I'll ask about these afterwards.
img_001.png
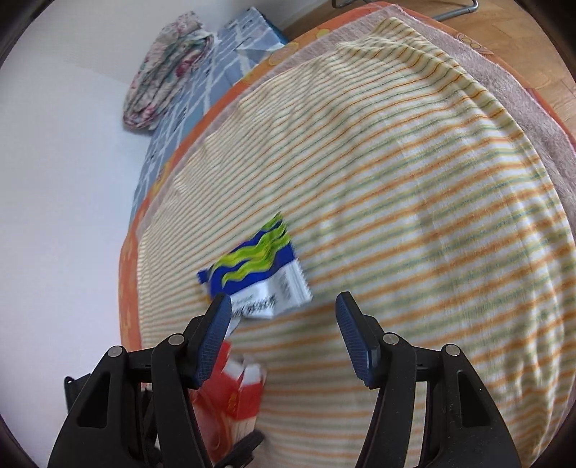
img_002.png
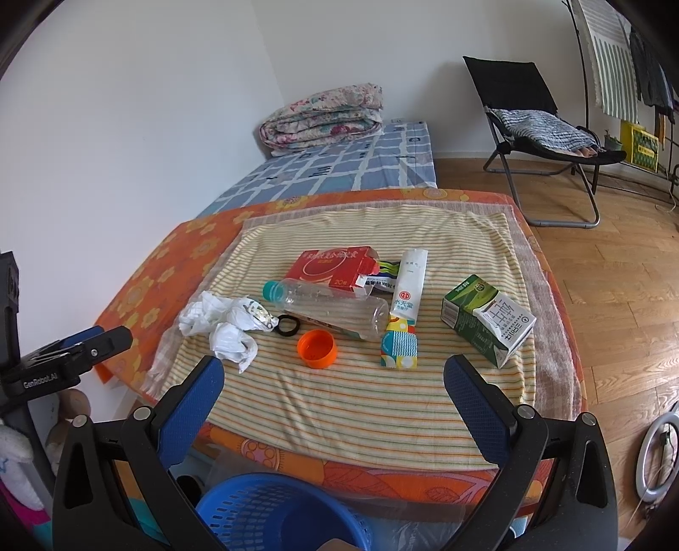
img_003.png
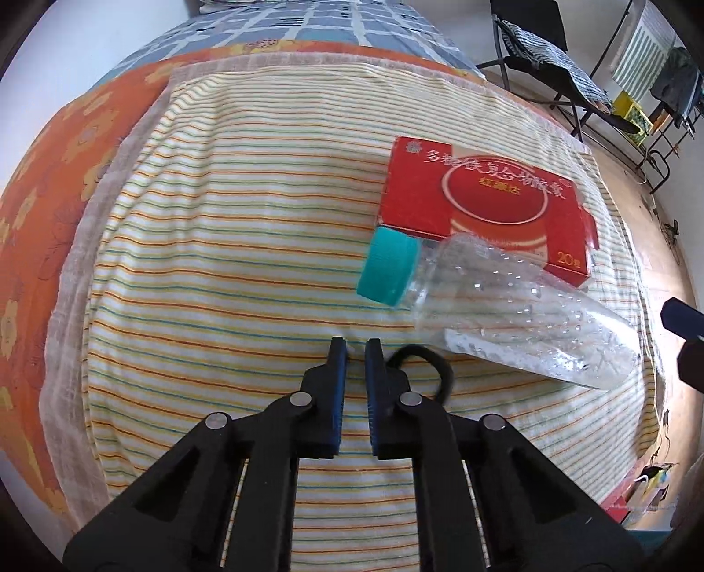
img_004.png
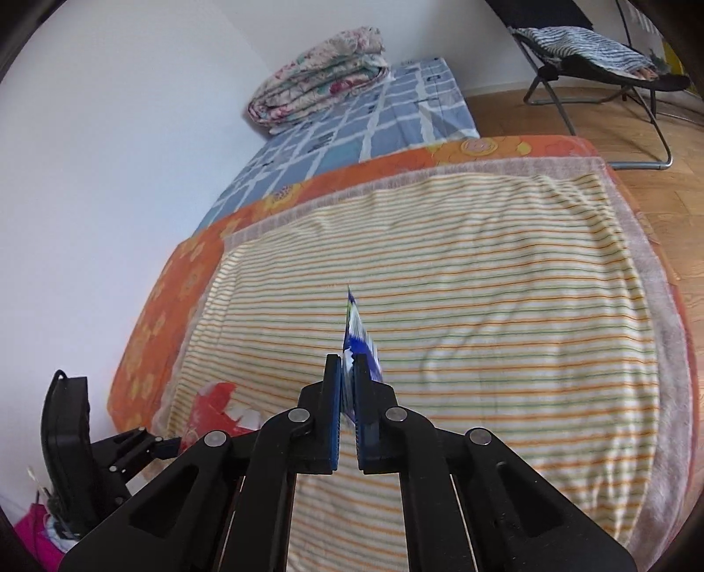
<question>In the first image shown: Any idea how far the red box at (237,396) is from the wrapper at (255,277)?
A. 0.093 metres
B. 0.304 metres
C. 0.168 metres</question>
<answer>A.</answer>
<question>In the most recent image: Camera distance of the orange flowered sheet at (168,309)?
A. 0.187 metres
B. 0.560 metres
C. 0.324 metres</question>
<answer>B.</answer>
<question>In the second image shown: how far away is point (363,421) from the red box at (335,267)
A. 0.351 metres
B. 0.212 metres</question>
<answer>B.</answer>
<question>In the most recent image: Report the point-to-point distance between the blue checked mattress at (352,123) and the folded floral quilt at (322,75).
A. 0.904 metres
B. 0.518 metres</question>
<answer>B.</answer>
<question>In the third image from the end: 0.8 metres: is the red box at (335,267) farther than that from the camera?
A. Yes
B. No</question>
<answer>B.</answer>
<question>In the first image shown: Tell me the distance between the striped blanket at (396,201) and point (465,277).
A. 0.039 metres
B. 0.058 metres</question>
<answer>B.</answer>
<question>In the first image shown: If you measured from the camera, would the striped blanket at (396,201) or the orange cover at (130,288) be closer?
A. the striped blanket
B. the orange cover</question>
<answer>A.</answer>
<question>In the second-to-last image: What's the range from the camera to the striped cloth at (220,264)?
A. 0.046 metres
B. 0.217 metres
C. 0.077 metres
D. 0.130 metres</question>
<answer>D.</answer>
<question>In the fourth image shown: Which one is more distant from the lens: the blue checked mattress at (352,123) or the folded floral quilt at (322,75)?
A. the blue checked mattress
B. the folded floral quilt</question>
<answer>B.</answer>
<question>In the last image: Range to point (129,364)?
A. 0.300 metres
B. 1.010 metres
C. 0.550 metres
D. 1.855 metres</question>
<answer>C.</answer>
